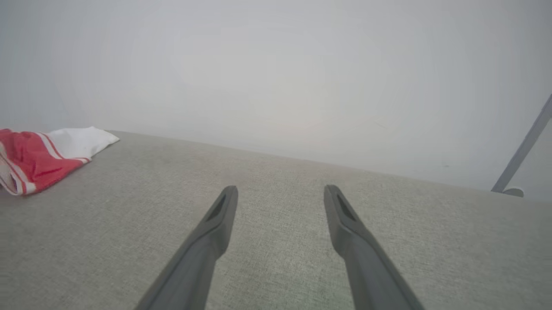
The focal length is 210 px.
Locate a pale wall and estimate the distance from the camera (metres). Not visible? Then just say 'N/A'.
(276, 65), 0.402 m
